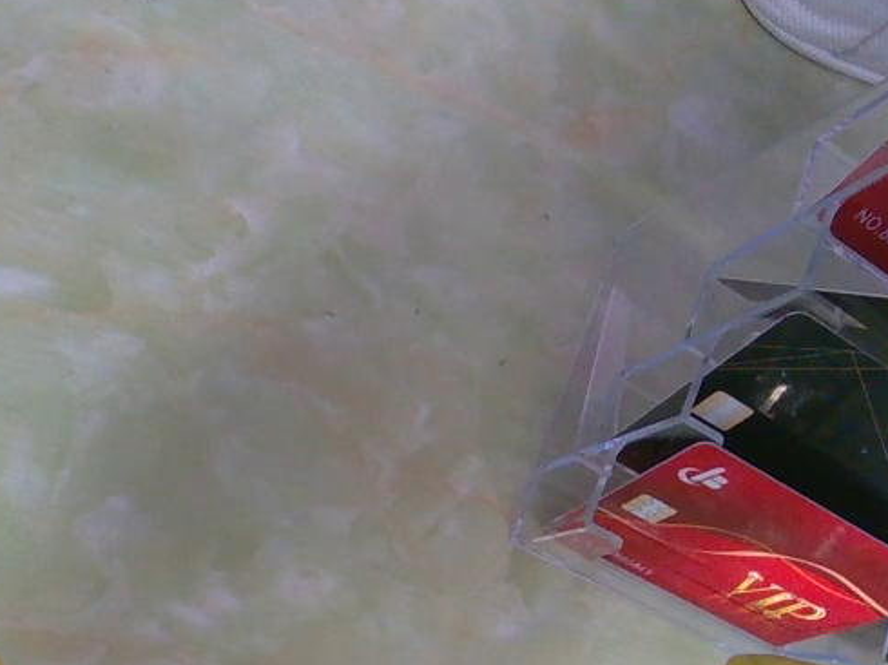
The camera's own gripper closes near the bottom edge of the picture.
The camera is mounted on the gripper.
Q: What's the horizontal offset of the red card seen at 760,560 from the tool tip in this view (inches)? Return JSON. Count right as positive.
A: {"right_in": 4.0}
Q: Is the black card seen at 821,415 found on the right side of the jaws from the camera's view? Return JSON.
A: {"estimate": true}
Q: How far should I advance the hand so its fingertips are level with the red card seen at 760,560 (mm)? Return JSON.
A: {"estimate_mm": 74}
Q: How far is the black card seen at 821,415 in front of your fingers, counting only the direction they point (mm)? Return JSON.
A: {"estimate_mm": 70}
